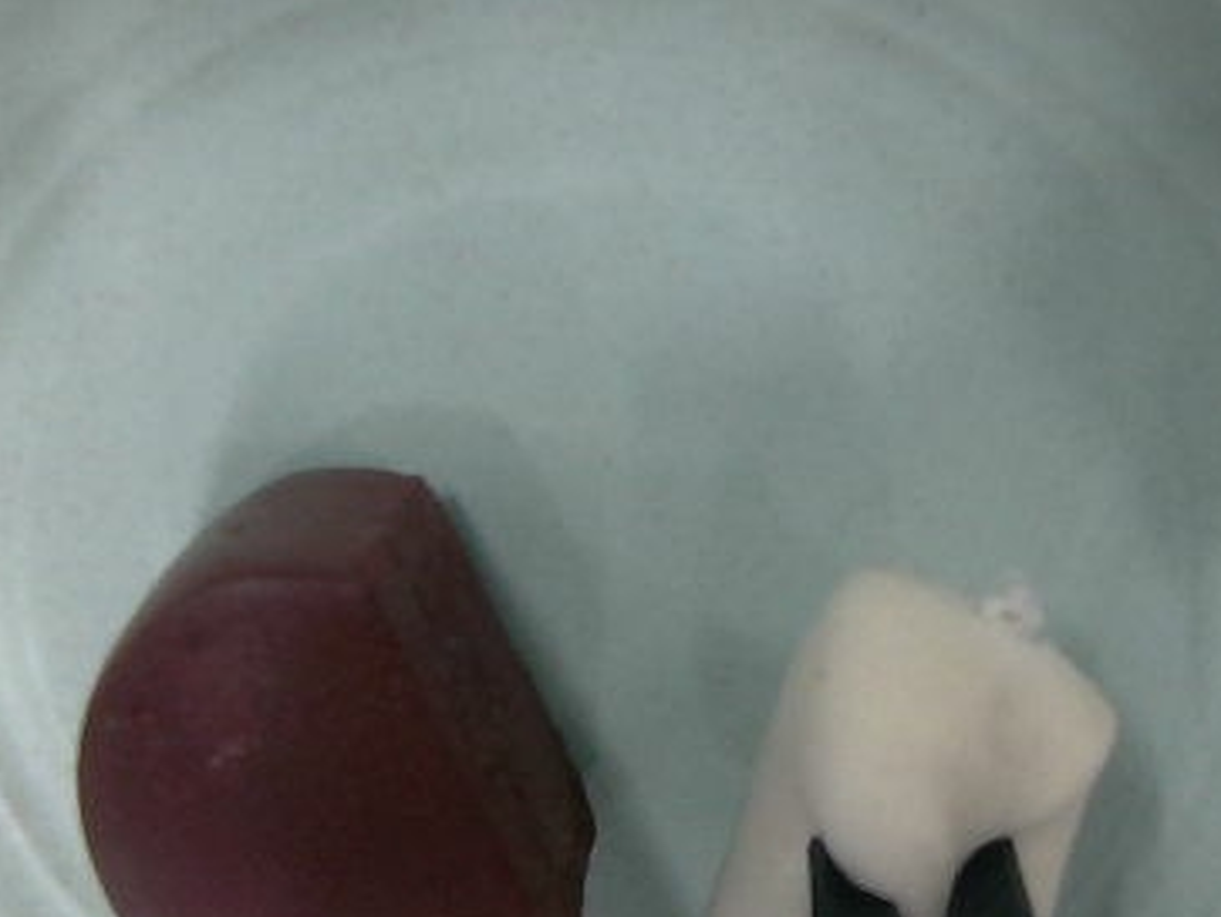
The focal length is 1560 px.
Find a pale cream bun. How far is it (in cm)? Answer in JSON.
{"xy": [932, 723], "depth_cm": 16.5}
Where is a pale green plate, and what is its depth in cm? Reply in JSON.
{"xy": [716, 32], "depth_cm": 15.9}
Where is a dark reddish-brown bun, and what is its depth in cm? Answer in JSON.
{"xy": [325, 790], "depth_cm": 14.8}
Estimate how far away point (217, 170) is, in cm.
16.5
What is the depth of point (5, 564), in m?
0.179
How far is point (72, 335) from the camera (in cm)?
17.1
